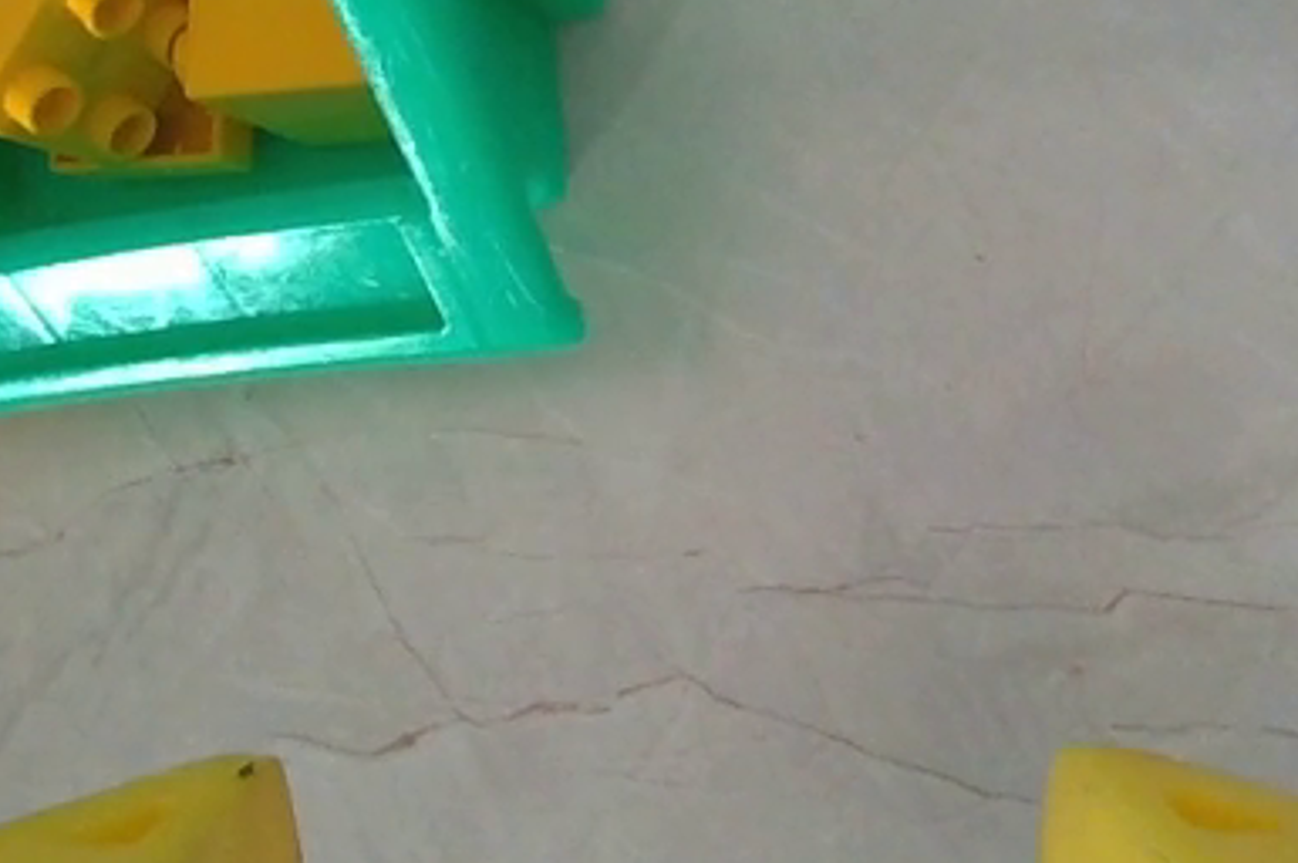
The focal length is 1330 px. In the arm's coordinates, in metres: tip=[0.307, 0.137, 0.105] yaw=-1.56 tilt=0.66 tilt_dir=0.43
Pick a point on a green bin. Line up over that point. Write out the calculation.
Green bin: at (463, 116)
Spot straight below the gripper: (866, 662)
Offset right in the picture ≈ -0.033 m
Offset up in the picture ≈ 0.063 m
Picture right, in the arm's axes = (cos(yaw), sin(yaw)) = (cos(-1.56), sin(-1.56)) = (0.011, -1.000)
Picture up, in the arm's axes = (-sin(yaw), cos(yaw)) = (1.000, 0.011)
Move = offset right · picture right + offset up · picture up = -0.033 · (0.011, -1.000) + 0.063 · (1.000, 0.011) = (0.063, 0.034) m
Target = tip + move = (0.307, 0.137) + (0.063, 0.034) = (0.370, 0.171) m
Length of the move = √(0.063² + 0.034²) = 0.072 m
Lined up to begin with (within 0.02 m)? 0.072 ≥ 0.02, so no
